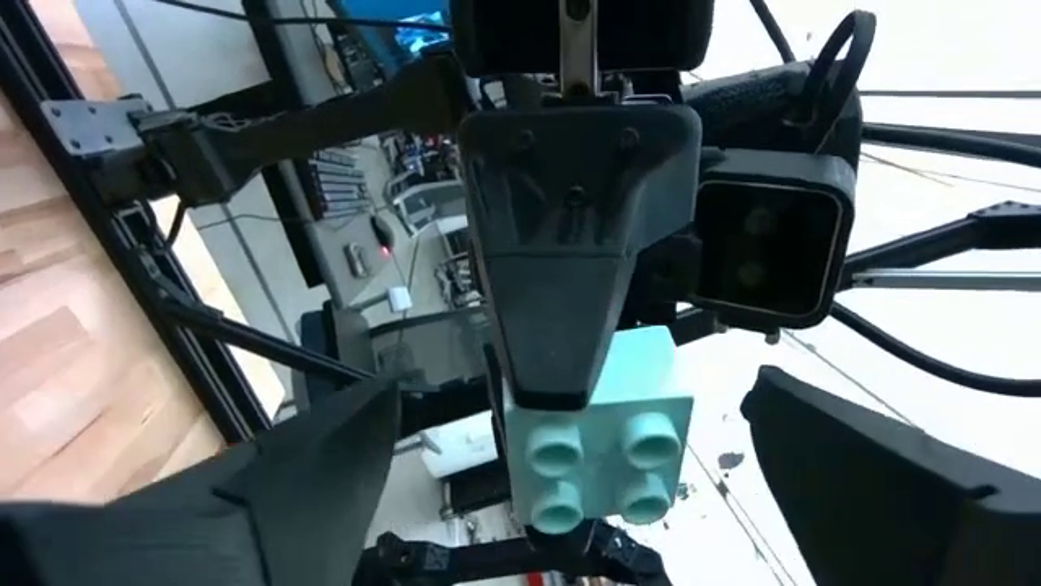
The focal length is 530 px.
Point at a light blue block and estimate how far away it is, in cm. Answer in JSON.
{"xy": [594, 458], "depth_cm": 8.8}
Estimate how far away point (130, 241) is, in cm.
54.6
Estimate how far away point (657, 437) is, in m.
0.082
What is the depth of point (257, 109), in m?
0.941
